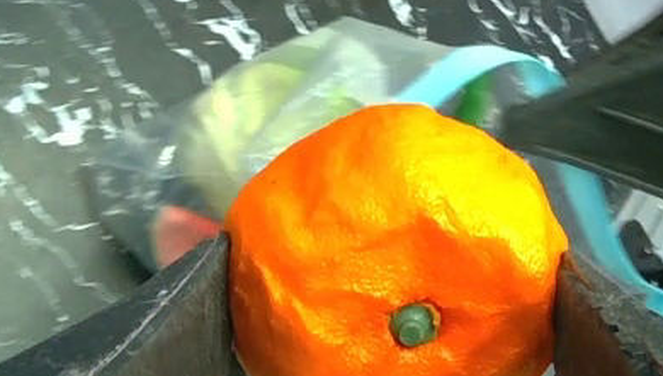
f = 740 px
Prompt: Which has the larger depth value, the spot at (213, 301) or the spot at (617, 85)?
Response: The spot at (617, 85)

Prompt: closer to camera: the spot at (276, 17) or the spot at (597, 341)?
Response: The spot at (597, 341)

Prompt: What's the as-the-crow-flies distance from the spot at (597, 341) to the spot at (281, 279)? Write numbers in words.
Response: Five centimetres

Prompt: How much distance separates the camera from the spot at (281, 279)? Write numbers in words.
Response: Thirteen centimetres

Prompt: depth from camera for the spot at (330, 288)
Write numbers in words.
Response: Thirteen centimetres

